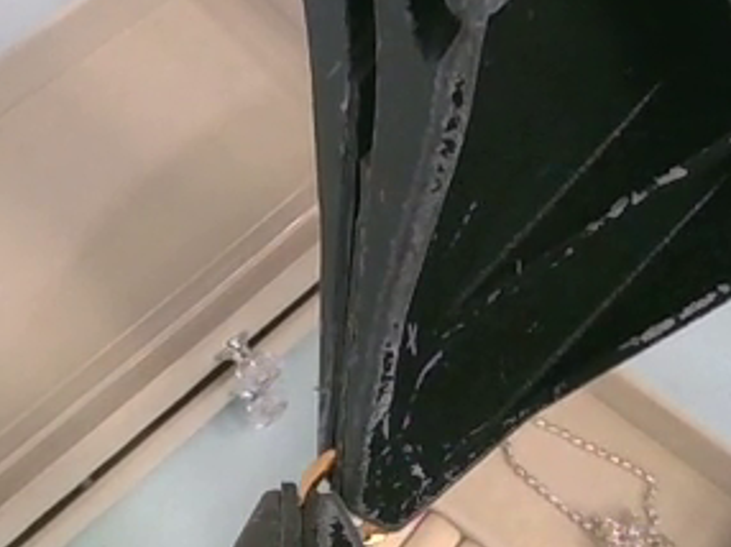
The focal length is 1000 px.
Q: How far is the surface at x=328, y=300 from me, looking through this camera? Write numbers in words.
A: fourteen centimetres
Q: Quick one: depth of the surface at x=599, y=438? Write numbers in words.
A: thirty-nine centimetres
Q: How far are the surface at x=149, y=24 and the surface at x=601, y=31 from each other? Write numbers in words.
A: thirty-one centimetres
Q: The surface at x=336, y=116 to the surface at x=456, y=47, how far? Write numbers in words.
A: three centimetres
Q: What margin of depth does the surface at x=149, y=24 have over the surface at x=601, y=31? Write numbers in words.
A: twenty-eight centimetres
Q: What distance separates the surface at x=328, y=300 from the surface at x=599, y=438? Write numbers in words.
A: twenty-seven centimetres
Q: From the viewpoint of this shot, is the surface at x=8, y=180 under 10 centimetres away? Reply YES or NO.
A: NO
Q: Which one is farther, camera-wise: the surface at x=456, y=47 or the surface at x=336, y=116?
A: the surface at x=336, y=116
